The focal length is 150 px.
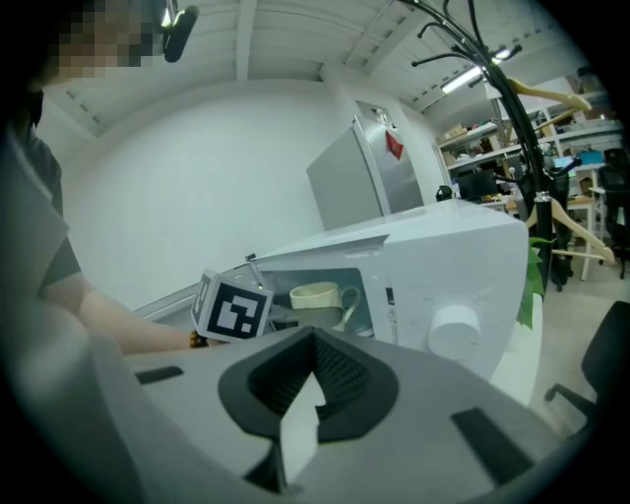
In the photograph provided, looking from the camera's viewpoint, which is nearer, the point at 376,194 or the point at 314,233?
the point at 376,194

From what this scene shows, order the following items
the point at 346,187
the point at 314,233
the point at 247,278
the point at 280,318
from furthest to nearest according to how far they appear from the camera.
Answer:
the point at 314,233 > the point at 346,187 > the point at 247,278 > the point at 280,318

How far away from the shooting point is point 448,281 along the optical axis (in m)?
0.077

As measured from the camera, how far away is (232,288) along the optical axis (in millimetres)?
137

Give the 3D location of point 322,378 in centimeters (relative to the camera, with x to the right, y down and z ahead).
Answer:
(0.5, 9.0, 8.6)

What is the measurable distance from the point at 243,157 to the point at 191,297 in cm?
107.5

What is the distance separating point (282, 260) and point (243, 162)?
1046mm

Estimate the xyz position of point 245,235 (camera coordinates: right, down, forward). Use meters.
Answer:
(-0.478, -0.100, 0.961)

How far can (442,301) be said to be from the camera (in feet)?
0.269

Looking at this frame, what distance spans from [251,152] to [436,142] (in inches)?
120.95

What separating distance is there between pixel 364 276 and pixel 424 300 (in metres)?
0.073

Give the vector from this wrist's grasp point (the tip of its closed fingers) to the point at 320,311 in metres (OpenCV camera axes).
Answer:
(0.014, 0.032, 0.091)

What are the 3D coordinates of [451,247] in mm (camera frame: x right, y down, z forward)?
(83, -2, 72)

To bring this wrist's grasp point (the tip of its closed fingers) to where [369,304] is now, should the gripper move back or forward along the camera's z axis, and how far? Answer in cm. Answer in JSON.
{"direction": "forward", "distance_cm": 5.9}

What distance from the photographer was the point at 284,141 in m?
1.034

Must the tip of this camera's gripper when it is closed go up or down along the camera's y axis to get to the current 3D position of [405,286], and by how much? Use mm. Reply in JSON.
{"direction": "up", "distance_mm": 26}

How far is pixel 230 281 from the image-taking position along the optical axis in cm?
13.7

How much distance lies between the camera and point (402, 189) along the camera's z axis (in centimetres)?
69.1

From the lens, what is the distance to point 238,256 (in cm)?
94.6

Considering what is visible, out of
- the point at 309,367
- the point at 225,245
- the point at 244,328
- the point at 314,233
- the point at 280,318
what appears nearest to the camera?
the point at 309,367

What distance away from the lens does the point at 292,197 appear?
1068 mm

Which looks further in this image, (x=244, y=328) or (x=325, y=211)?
(x=325, y=211)

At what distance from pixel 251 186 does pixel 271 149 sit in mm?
352

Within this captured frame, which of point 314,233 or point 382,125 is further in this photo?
point 314,233

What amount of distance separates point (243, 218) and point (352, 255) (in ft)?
3.219

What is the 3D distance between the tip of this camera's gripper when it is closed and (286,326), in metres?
0.079

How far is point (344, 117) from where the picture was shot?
1185mm
